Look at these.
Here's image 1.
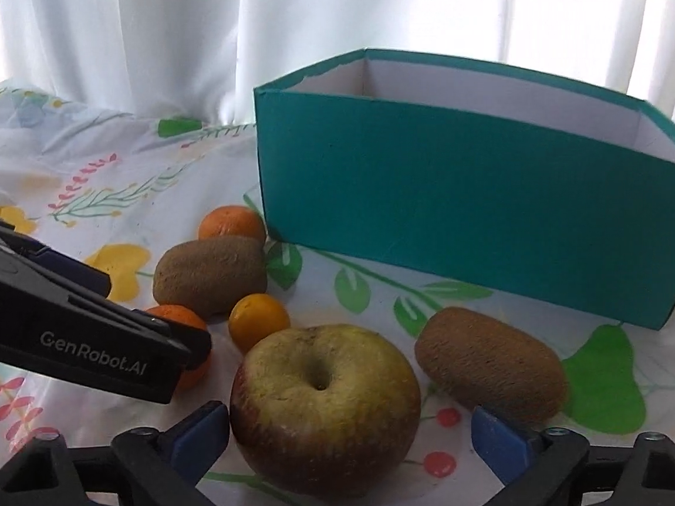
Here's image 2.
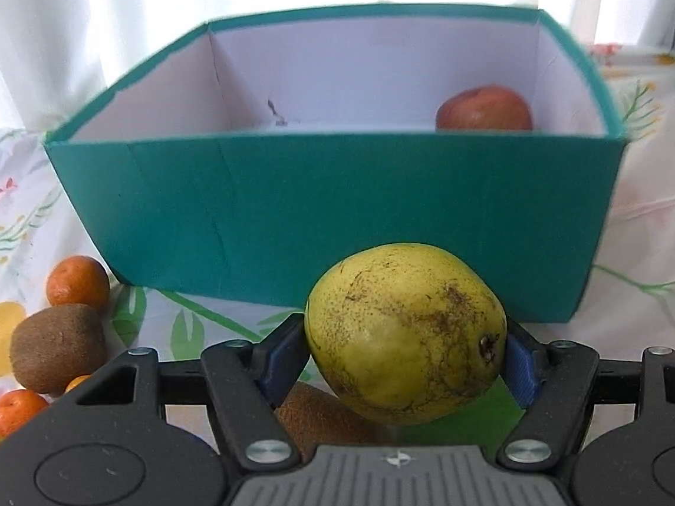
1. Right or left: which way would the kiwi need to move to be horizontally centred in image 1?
left
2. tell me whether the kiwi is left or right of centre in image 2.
left
